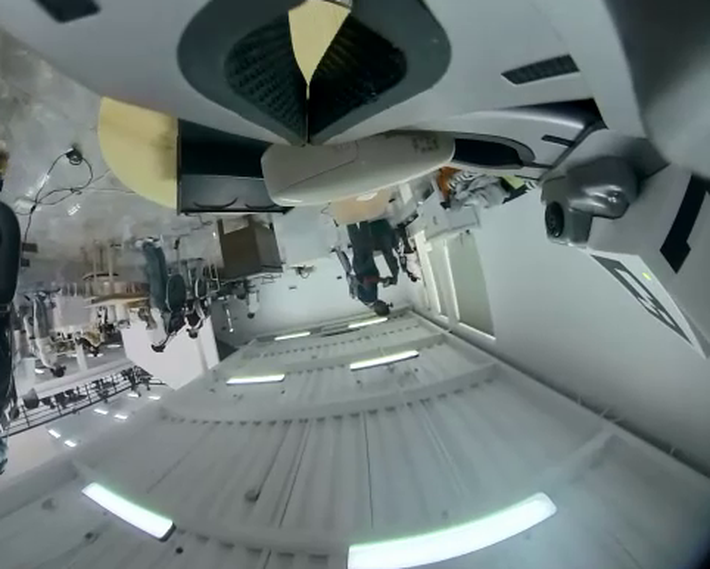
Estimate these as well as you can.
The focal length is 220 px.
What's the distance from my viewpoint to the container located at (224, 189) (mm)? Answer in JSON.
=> {"answer_mm": 341}
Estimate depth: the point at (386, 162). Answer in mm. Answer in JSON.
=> {"answer_mm": 107}
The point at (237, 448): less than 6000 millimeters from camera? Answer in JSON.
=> {"answer": true}
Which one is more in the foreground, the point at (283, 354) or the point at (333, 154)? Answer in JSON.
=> {"answer": "point at (333, 154)"}
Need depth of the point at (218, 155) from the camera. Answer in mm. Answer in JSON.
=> {"answer_mm": 289}
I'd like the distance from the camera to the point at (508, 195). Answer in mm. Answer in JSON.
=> {"answer_mm": 2140}
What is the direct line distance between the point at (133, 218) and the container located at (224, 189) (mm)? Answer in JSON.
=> {"answer_mm": 2413}
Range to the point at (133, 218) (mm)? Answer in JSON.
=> {"answer_mm": 1543}
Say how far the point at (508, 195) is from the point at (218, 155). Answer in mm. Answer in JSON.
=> {"answer_mm": 2757}
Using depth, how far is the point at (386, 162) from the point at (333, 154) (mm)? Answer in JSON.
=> {"answer_mm": 29}
